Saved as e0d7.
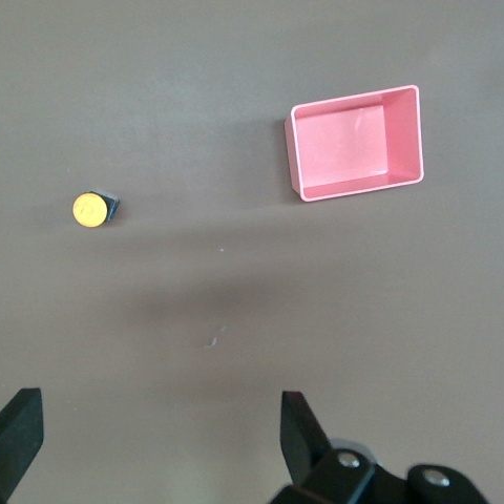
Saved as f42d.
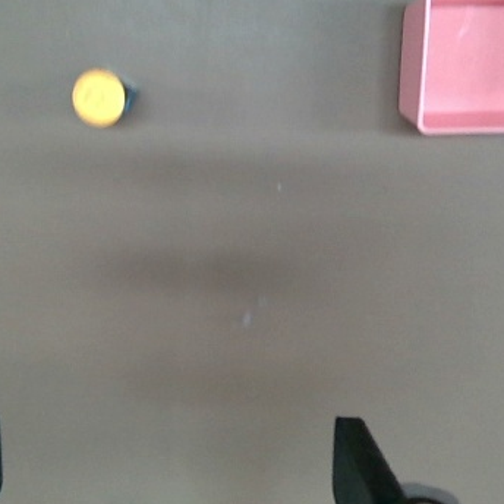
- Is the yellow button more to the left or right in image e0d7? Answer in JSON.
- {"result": "left"}
